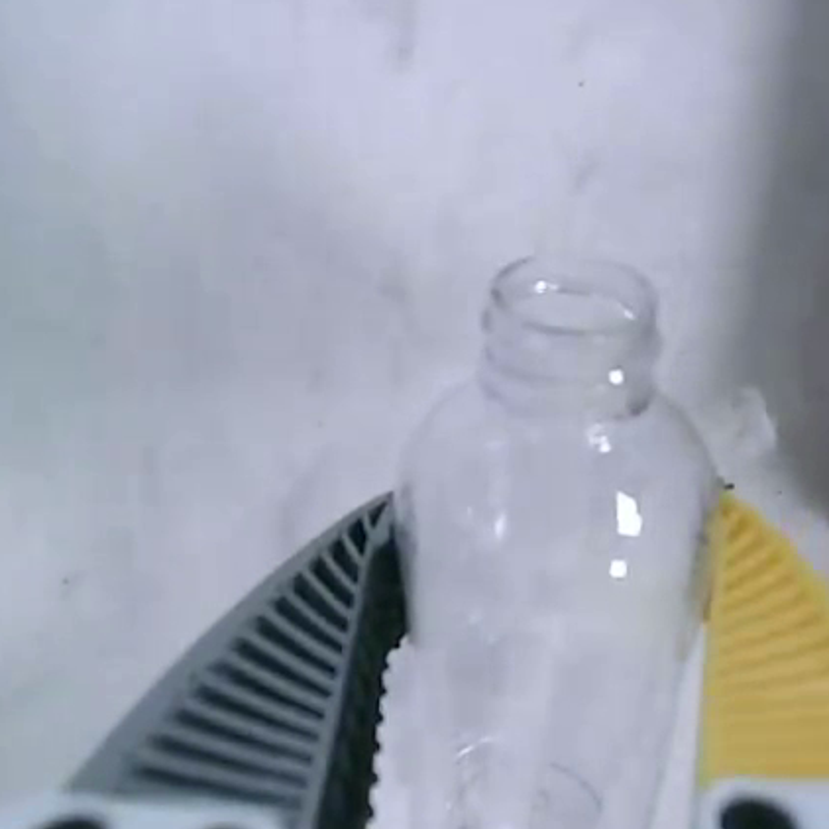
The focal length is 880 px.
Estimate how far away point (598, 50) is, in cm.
19.8
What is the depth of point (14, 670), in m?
0.182
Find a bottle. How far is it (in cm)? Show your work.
Position in the image: (521, 556)
Endpoints: (405, 554), (702, 554)
Size in pixels = 702 − 405 = 297 px
Real size ≈ 3.9 cm
Distance = focal length × real size ÷ size in pixels = 880 × 3.9 ÷ 297 = 11.6 cm
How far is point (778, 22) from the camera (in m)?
0.201
